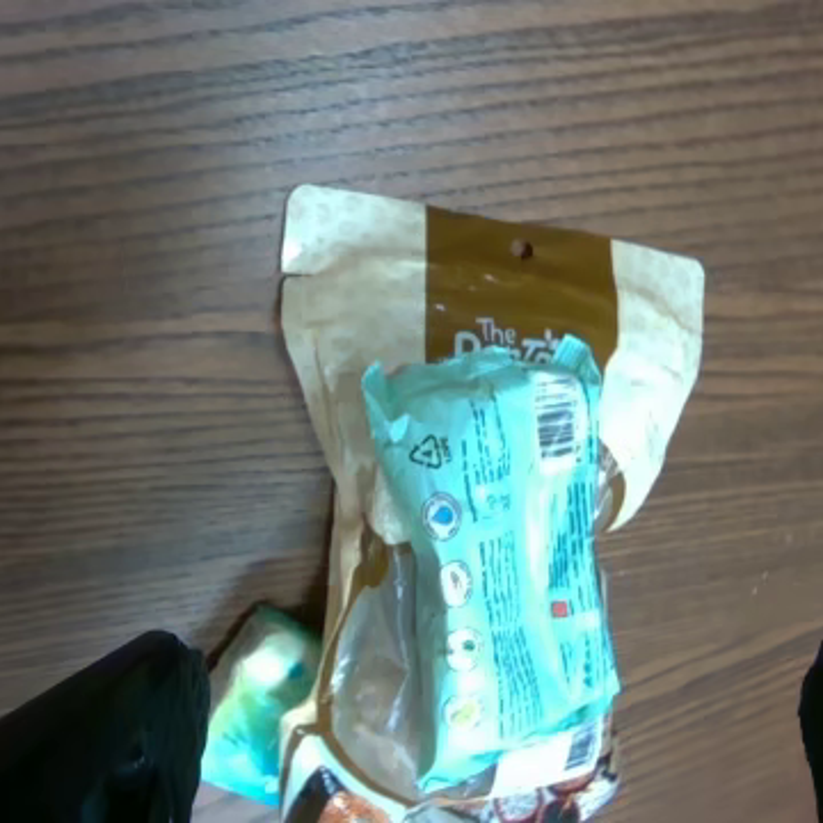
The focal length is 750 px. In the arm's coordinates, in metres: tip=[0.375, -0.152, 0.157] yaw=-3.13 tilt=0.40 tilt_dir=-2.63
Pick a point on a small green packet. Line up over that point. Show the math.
Small green packet: pixel (481, 419)
Spot straight below the gripper: (318, 404)
Gap right in the picture ≈ 0.040 m
Gap up in the picture ≈ 0.001 m
Picture right, in the arm's axes = (cos(yaw), sin(yaw)) = (cos(-3.13), sin(-3.13)) = (-1.000, -0.012)
Picture up, in the arm's axes = (-sin(yaw), cos(yaw)) = (0.012, -1.000)
Move = gap right * picture right + gap up * picture up = 0.040 * (-1.000, -0.012) + 0.001 * (0.012, -1.000) = (-0.040, -0.001) m
Goal = tip + move = (0.375, -0.152) + (-0.040, -0.001) = (0.335, -0.153) m
Length of the move = sqrt((-0.040)^2 + (-0.001)^2) = 0.040 m
Lined up before the move (within 0.02 m)? 0.040 >= 0.02, so no
